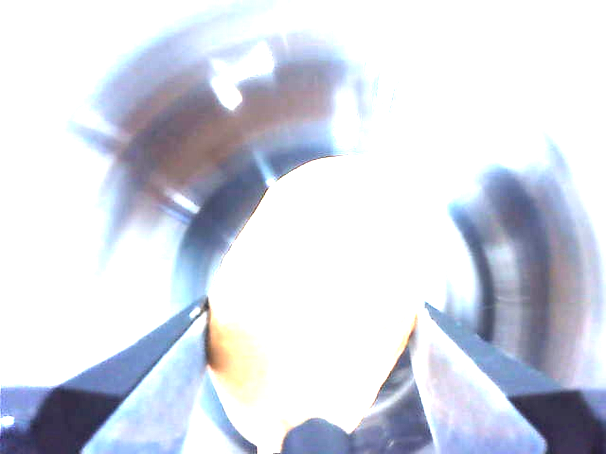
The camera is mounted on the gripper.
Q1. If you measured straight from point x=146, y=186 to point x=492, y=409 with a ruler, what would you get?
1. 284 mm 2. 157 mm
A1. 2

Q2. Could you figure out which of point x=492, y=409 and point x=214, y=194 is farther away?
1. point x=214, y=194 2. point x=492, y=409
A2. 1

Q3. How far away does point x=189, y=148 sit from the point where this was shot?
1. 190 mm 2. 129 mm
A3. 1

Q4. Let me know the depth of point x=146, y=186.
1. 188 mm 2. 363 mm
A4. 1

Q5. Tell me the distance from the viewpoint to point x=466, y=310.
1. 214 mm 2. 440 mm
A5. 1

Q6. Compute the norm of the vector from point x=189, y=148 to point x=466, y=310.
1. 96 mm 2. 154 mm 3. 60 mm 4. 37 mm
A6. 2

